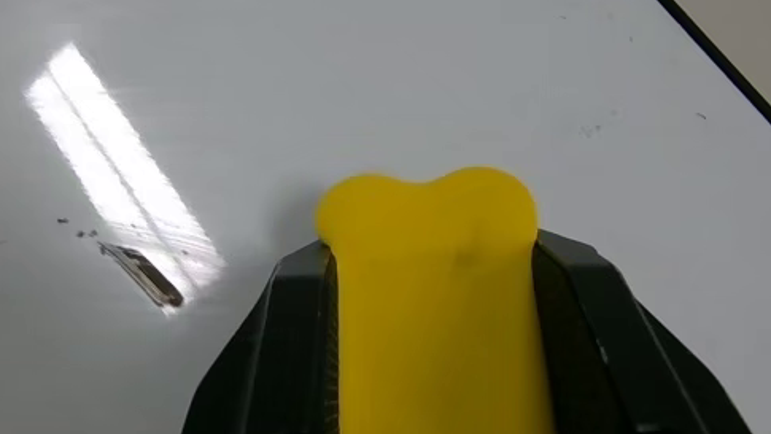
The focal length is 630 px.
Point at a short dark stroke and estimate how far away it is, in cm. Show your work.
Position in the image: (142, 272)
Edge pixels: (112, 244), (177, 307)
Span in the image = sqrt((177 - 112)^2 + (307 - 244)^2) = 91 px
True span ≈ 1.6 cm
Depth = focal length * true span / span in the image = 630 * 1.6 / 91 = 11.1 cm
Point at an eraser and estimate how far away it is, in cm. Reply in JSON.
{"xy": [425, 347], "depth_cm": 8.3}
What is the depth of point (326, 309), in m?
0.07
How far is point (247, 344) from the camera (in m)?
0.07
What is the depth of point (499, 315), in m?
0.08
